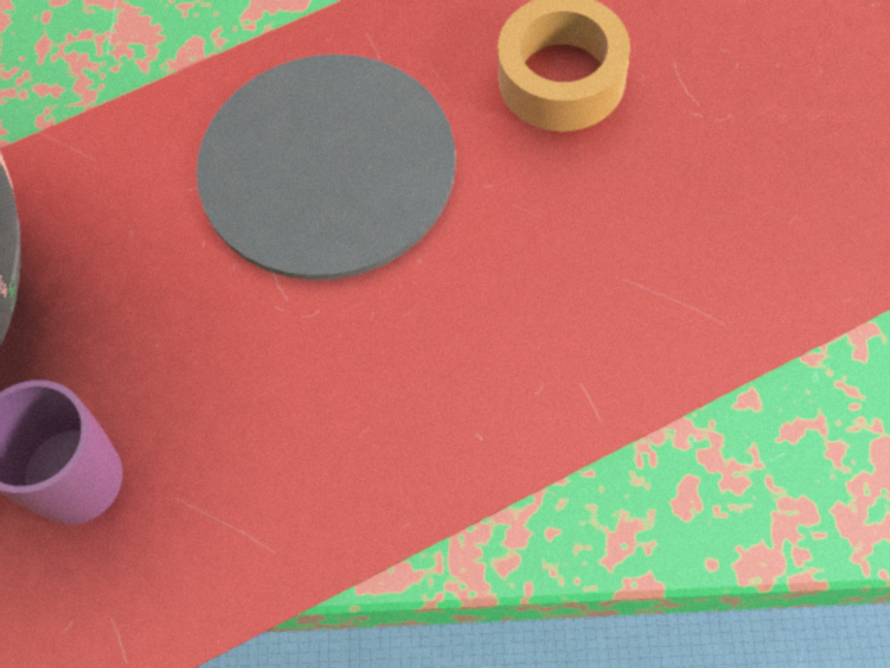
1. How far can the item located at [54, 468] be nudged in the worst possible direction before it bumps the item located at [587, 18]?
18.5 cm
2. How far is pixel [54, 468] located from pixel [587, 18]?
24.5 cm
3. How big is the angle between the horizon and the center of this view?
65 degrees
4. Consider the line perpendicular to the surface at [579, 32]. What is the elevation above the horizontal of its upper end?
0 degrees
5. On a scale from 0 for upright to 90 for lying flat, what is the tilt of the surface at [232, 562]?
90 degrees
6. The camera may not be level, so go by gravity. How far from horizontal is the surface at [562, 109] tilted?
90 degrees
